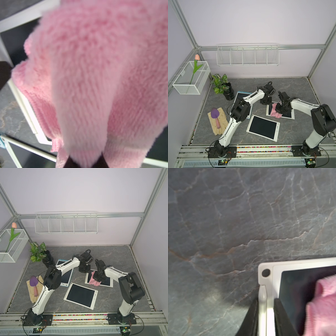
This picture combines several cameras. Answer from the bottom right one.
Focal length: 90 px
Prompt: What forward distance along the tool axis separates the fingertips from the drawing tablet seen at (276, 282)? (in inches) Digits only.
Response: 0.2

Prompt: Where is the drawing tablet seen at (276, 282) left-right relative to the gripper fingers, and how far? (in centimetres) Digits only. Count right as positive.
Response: 1.2

